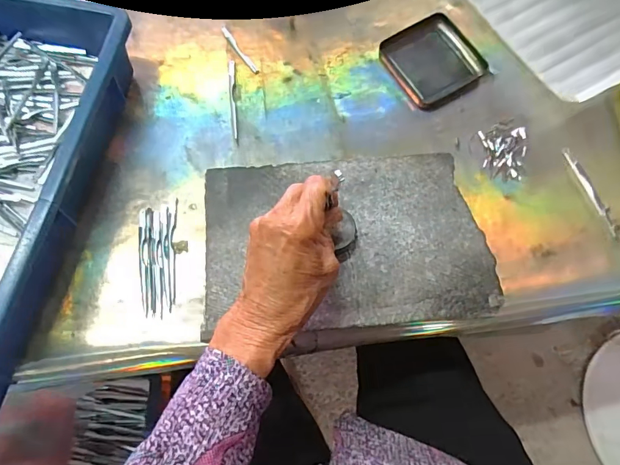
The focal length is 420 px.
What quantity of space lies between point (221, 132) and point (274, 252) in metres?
0.244

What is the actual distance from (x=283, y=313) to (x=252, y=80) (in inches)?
12.57

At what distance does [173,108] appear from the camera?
0.469 m

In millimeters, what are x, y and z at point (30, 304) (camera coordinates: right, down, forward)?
(-237, 61, 339)

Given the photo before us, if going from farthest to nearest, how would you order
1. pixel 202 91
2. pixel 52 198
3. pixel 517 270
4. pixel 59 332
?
pixel 202 91
pixel 517 270
pixel 59 332
pixel 52 198

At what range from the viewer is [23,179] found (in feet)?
1.358

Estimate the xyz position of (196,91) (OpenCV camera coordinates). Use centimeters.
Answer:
(-13.3, -16.4, 47.7)

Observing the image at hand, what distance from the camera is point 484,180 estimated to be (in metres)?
0.466

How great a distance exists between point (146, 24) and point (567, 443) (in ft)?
3.547

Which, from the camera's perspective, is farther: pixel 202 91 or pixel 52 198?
pixel 202 91

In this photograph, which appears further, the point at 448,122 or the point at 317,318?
the point at 448,122

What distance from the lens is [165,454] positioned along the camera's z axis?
0.778 ft

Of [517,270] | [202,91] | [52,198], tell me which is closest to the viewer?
[52,198]

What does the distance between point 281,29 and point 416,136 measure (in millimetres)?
217

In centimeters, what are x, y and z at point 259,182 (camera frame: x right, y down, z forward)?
(-4.6, -4.6, 37.7)

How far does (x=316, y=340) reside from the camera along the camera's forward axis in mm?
397

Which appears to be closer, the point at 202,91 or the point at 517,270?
the point at 517,270

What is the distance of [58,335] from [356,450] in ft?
0.954

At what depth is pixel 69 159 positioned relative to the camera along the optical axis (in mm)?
357

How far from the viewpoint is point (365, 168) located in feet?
1.278

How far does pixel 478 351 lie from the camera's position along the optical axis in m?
0.922

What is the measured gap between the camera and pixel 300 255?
26.4 centimetres

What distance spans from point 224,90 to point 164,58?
8.9cm
